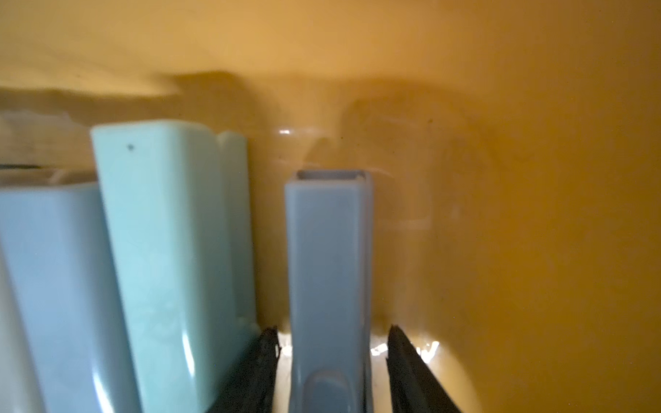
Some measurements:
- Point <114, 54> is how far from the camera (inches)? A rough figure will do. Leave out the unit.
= 3
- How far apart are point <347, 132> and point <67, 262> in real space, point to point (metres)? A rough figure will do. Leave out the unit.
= 0.09
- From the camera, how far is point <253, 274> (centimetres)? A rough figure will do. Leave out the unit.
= 10
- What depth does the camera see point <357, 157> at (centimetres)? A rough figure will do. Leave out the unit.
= 9
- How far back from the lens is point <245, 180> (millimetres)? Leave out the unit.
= 87
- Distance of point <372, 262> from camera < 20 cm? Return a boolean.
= True
